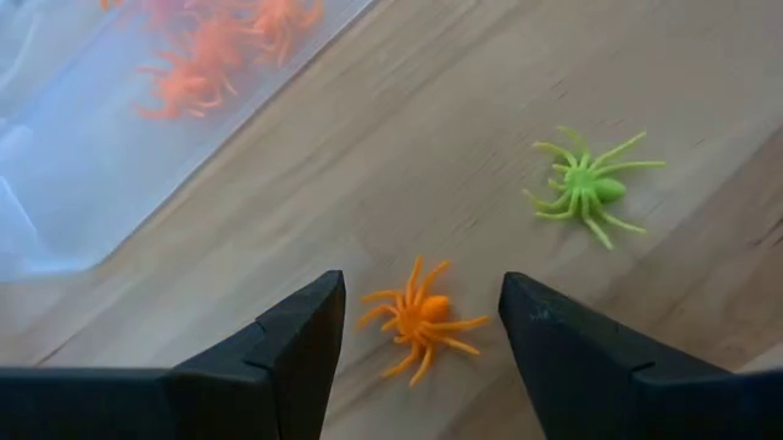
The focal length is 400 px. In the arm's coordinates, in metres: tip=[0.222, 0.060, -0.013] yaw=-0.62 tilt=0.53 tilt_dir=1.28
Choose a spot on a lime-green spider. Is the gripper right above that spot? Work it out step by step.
Lime-green spider: at (587, 187)
Spot straight below the gripper: (432, 292)
Offset right in the picture ≈ 0.043 m
Offset up in the picture ≈ 0.028 m
Picture right, in the arm's axes = (cos(yaw), sin(yaw)) = (cos(-0.62), sin(-0.62)) = (0.814, -0.581)
Picture up, in the arm's axes = (-sin(yaw), cos(yaw)) = (0.581, 0.814)
Move = offset right * picture right + offset up * picture up = 0.043 * (0.814, -0.581) + 0.028 * (0.581, 0.814) = (0.051, -0.002) m
New position = tip + move = (0.222, 0.060) + (0.051, -0.002) = (0.273, 0.058) m
Distance to move = sqrt(0.051^2 + (-0.002)^2) = 0.051 m
Lined up (within 0.02 m)? 0.051 >= 0.02, so no
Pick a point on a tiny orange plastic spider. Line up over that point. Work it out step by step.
Tiny orange plastic spider: at (419, 319)
Spot straight below the gripper: (432, 292)
Offset right in the picture ≈ -0.004 m
Offset up in the picture ≈ -0.008 m
Picture right, in the arm's axes = (cos(yaw), sin(yaw)) = (cos(-0.62), sin(-0.62)) = (0.814, -0.581)
Picture up, in the arm's axes = (-sin(yaw), cos(yaw)) = (0.581, 0.814)
Move = offset right * picture right + offset up * picture up = -0.004 * (0.814, -0.581) + (-0.008) * (0.581, 0.814) = (-0.008, -0.004) m
New position = tip + move = (0.222, 0.060) + (-0.008, -0.004) = (0.214, 0.056) m
Distance to move = sqrt((-0.008)^2 + (-0.004)^2) = 0.009 m
Lined up before the move (within 0.02 m)? 0.009 < 0.02, so yes
